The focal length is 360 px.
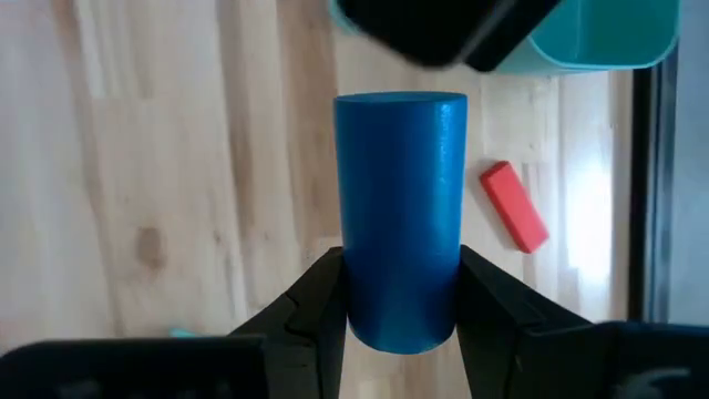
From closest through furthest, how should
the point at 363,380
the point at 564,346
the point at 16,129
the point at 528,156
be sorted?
the point at 564,346, the point at 16,129, the point at 363,380, the point at 528,156

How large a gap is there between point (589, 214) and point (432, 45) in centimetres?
38.3

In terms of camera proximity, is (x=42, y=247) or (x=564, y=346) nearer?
(x=564, y=346)

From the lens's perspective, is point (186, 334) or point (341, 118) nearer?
point (341, 118)

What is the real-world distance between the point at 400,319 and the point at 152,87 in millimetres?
261

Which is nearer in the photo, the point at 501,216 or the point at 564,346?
the point at 564,346

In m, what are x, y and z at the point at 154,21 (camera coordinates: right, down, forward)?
(-0.148, -0.128, 0.254)

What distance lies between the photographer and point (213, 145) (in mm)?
273

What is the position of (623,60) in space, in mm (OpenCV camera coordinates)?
(223, -119, 303)

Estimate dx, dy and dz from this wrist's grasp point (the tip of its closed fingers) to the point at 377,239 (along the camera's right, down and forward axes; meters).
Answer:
(-0.007, -0.010, -0.031)

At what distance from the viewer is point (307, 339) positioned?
60 mm

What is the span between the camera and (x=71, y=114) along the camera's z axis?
24.6 cm

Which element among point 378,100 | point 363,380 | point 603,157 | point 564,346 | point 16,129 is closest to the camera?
point 564,346

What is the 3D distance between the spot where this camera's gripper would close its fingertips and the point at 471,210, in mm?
250

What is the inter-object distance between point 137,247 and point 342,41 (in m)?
0.226

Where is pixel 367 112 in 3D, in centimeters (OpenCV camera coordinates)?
(0.1, -1.7, 7.0)

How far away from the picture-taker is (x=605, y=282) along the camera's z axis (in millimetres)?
396

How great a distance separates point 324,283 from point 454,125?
0.044 metres

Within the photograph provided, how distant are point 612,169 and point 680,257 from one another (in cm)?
14.1

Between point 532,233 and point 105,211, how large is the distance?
0.361 metres

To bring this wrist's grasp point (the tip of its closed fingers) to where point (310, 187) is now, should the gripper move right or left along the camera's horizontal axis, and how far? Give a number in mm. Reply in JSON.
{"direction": "left", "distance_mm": 53}

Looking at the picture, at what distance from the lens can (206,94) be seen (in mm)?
268

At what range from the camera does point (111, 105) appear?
0.827ft

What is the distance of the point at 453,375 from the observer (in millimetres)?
354

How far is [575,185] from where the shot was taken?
37.2 centimetres

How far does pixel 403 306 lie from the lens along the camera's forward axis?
3.24 inches

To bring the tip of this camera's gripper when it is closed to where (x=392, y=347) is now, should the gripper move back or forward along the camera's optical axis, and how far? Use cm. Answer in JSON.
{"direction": "back", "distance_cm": 2.2}
